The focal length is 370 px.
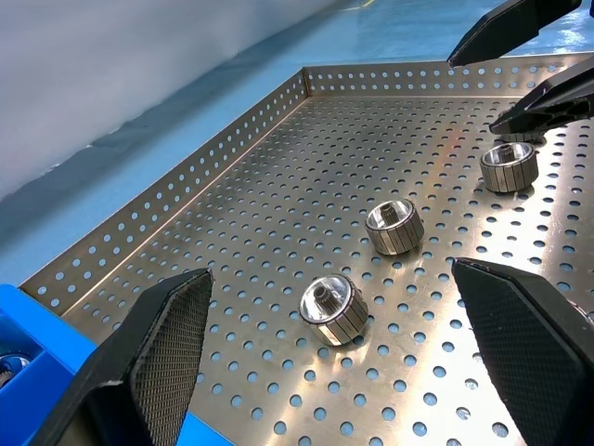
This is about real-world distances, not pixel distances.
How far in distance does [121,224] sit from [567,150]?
393 millimetres

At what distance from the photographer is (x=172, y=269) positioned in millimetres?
313

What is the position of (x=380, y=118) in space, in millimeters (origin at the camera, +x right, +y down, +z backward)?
(95, -129, -415)

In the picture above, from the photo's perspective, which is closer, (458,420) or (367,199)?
(458,420)

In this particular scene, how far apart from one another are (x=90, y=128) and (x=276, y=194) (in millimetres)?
382

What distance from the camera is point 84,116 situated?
54.5 cm

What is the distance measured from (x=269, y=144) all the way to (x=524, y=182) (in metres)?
0.274

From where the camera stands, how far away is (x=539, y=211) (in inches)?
10.01

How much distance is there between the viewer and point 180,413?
78 mm

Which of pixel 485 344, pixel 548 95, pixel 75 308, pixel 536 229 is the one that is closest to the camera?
pixel 485 344

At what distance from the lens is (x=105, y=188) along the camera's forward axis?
1.469 feet

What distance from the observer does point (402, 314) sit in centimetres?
22.2

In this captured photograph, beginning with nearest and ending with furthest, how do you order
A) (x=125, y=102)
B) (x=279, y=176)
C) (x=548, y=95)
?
1. (x=548, y=95)
2. (x=279, y=176)
3. (x=125, y=102)

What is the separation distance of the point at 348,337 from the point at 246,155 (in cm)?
28.0

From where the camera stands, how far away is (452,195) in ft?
0.948

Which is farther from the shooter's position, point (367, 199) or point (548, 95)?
point (367, 199)

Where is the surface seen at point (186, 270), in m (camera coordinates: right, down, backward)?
(-0.095, 0.034, -0.309)

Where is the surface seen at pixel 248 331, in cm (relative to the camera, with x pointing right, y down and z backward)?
(-3.4, 6.9, -24.8)

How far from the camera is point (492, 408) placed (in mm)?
175

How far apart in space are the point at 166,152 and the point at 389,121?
0.944 feet

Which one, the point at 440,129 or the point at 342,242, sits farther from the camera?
the point at 440,129

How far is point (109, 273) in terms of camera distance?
1.079 ft

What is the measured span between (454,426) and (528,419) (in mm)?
119
